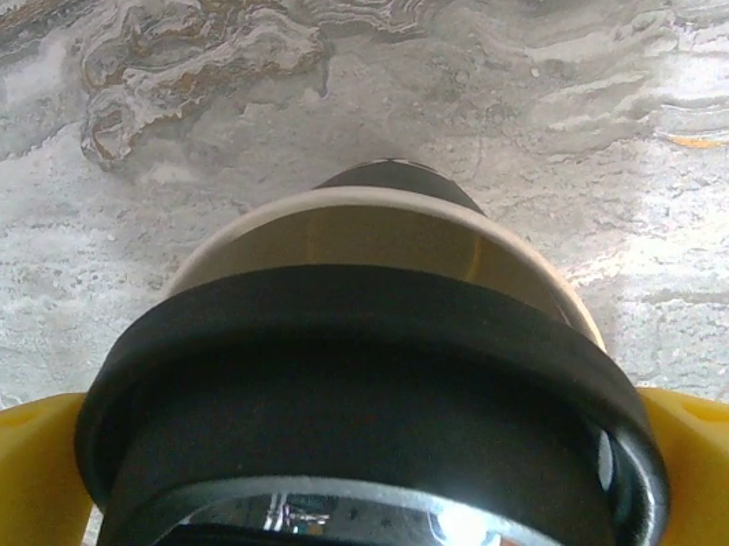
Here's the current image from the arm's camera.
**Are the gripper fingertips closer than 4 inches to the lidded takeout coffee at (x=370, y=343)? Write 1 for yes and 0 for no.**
1

